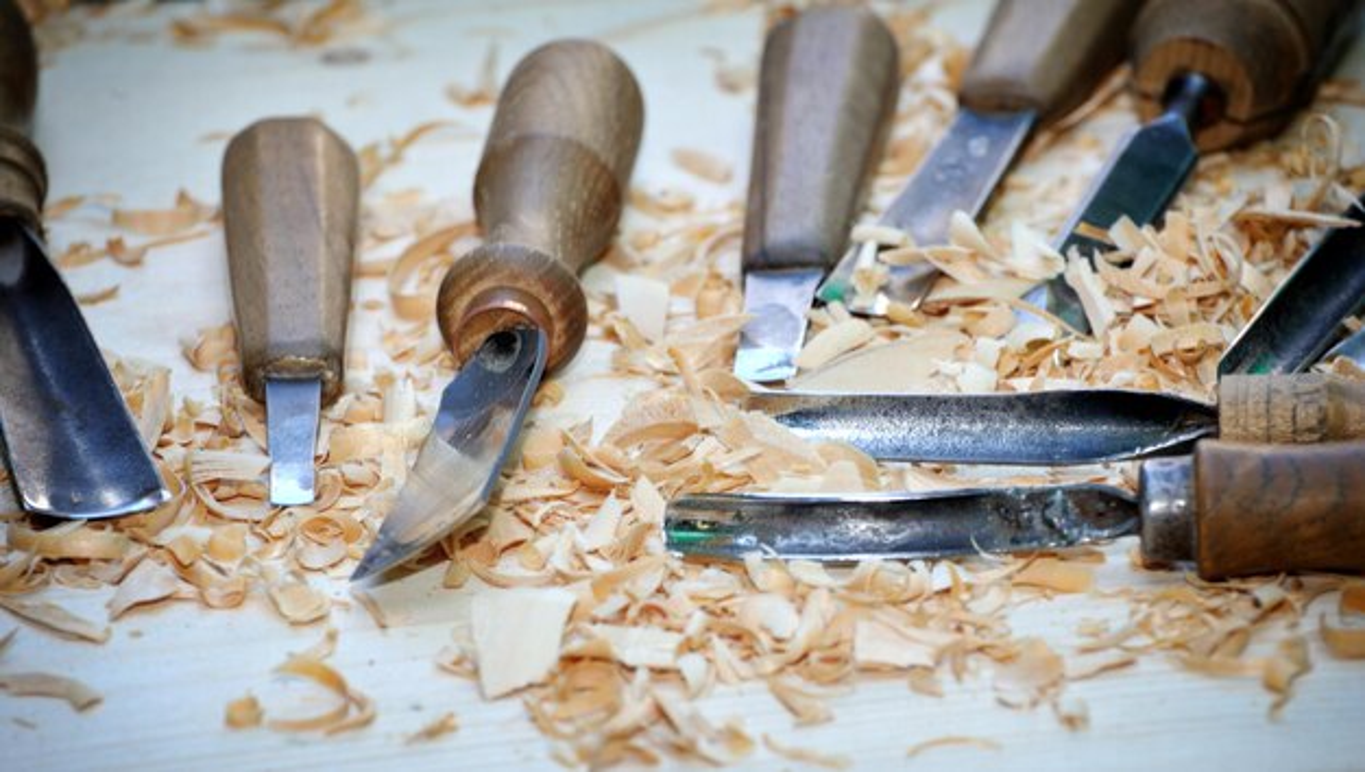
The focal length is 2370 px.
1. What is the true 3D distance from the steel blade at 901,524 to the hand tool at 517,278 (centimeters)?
approx. 13.5 centimetres
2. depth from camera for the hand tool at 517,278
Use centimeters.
approx. 67.8 centimetres
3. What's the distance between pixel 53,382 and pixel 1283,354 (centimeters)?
approx. 35.6 centimetres
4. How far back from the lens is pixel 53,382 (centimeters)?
approx. 68.8 centimetres
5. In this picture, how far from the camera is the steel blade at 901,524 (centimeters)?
approx. 62.8 centimetres
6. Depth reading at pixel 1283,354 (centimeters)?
approx. 68.4 centimetres
